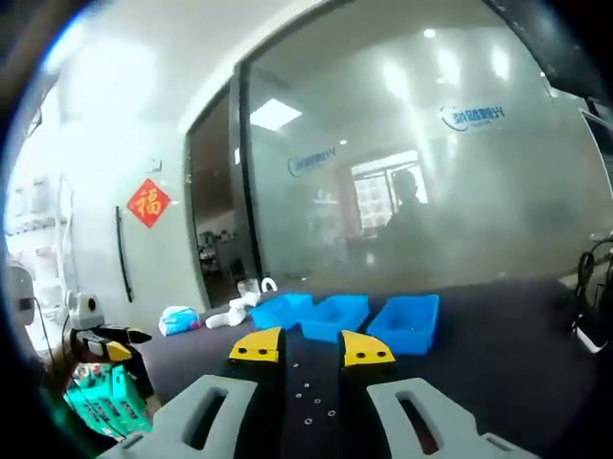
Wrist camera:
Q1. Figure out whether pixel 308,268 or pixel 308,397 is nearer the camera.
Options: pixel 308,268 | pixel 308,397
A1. pixel 308,397

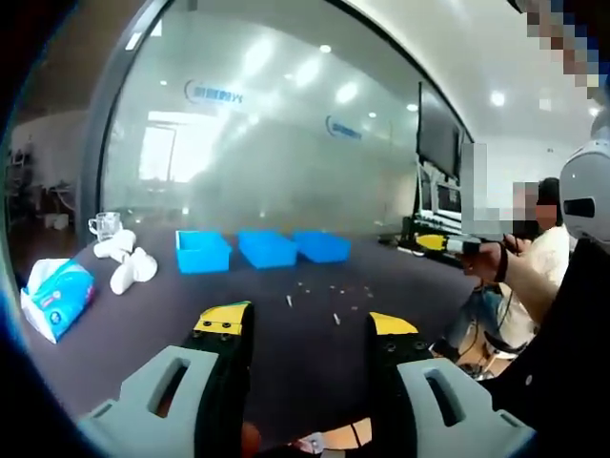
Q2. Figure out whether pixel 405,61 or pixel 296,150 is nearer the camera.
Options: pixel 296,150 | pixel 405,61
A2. pixel 296,150

